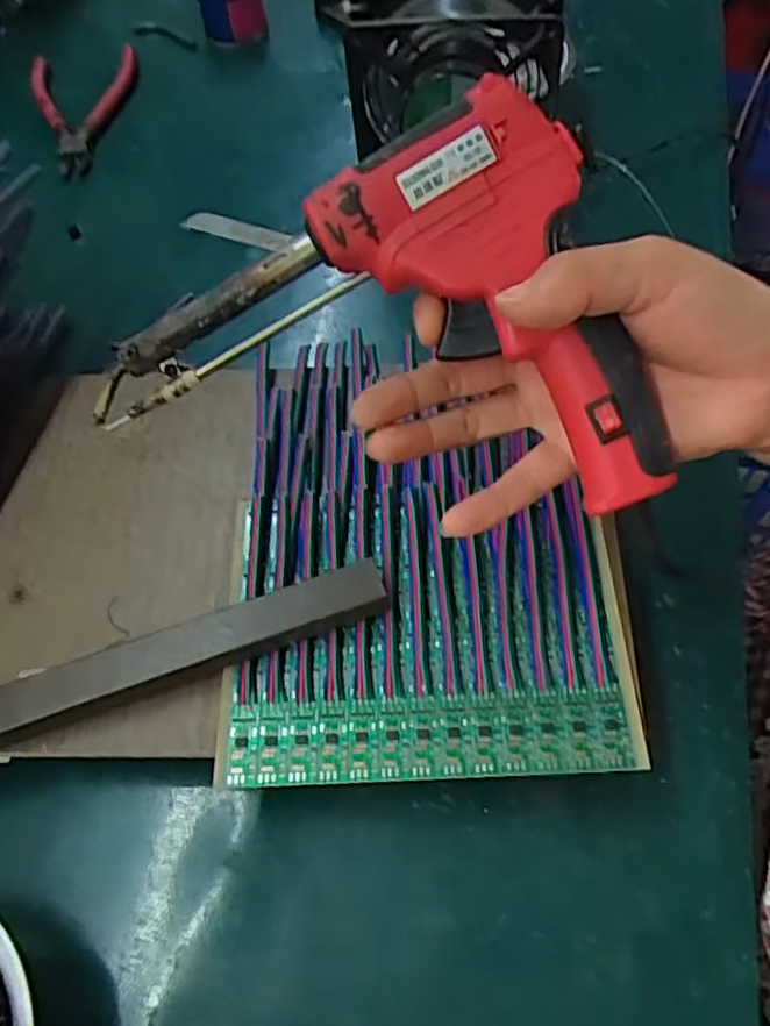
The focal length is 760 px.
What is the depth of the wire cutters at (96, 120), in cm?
59.5
